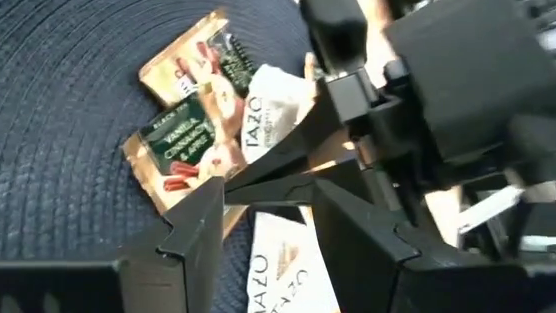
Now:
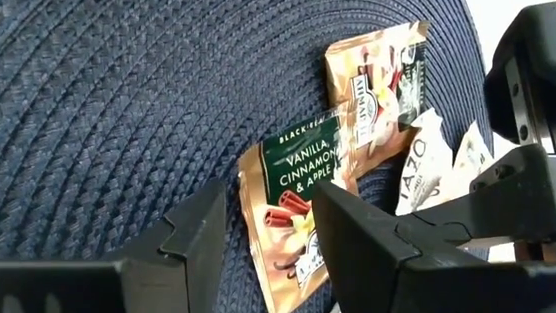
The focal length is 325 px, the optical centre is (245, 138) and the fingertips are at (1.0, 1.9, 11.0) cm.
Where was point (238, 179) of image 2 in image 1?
[128, 163]
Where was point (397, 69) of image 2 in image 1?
[213, 56]
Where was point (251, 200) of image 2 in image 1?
[147, 176]
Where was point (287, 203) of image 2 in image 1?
[178, 171]
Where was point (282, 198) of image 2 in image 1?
[172, 168]
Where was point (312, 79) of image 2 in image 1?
[143, 100]
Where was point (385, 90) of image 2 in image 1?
[210, 77]
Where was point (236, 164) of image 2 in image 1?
[118, 154]
